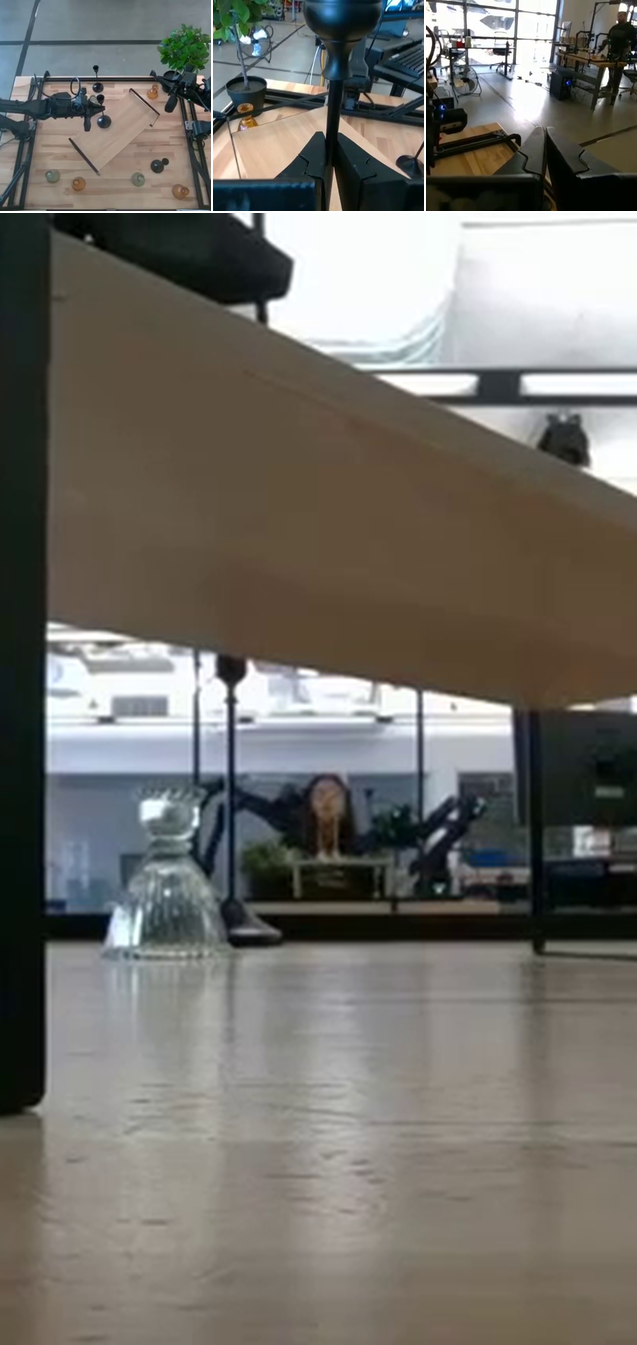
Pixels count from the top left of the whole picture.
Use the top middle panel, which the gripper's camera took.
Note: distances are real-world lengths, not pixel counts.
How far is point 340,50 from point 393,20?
966mm

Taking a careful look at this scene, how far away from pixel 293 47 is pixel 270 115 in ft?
12.011

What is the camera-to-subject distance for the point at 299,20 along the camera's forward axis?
6.026 m

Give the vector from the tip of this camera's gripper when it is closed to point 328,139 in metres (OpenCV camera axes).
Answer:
(-0.001, -0.003, -0.013)

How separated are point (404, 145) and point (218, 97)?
2.197 metres

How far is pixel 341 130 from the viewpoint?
34.0cm

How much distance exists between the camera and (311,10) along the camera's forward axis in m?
0.069

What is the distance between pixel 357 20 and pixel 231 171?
446 millimetres

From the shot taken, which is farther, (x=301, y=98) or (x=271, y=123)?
(x=301, y=98)

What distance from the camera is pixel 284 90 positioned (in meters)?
0.712

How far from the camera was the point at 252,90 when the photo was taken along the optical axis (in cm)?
56.7

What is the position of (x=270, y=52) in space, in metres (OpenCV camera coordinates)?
(-0.921, -1.006, 3.576)

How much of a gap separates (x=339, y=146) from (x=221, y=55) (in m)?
3.774

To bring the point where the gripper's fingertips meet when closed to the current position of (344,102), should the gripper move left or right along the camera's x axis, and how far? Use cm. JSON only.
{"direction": "right", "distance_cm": 7.7}

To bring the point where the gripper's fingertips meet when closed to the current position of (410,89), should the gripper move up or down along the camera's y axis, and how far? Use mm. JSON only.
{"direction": "up", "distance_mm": 85}

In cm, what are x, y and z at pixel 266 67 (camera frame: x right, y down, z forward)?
(-84.6, -61.4, 306.0)

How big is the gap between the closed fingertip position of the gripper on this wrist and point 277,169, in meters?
0.176

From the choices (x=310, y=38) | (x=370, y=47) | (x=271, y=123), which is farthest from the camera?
(x=310, y=38)

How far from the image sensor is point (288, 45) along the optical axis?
161.72 inches

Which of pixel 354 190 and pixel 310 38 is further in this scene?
pixel 310 38

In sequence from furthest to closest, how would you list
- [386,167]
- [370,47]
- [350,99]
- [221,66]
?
[221,66] → [370,47] → [350,99] → [386,167]

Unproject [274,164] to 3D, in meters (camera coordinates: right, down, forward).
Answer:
(-0.062, 0.083, 0.266)

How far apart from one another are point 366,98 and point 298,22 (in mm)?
5854

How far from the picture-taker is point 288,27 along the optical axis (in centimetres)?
527.9

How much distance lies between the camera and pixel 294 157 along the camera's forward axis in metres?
0.279

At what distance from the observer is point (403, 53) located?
0.920 m

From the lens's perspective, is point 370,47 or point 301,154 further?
point 370,47
